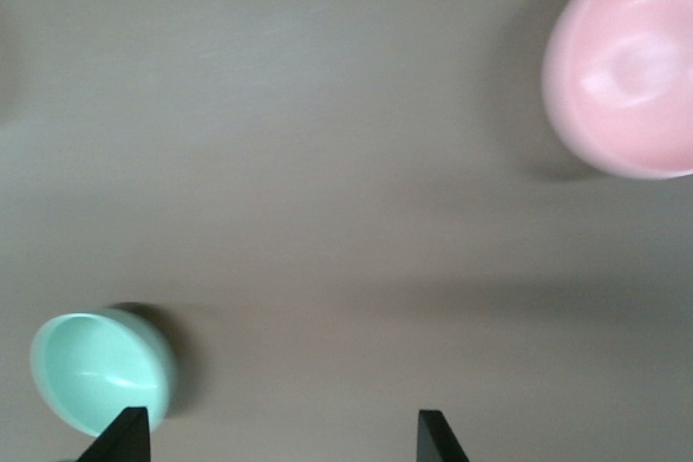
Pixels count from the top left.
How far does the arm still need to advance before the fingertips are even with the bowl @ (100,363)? about 29.5 cm
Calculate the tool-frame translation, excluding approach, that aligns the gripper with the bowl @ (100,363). left 20.9 cm, then down 8.7 cm
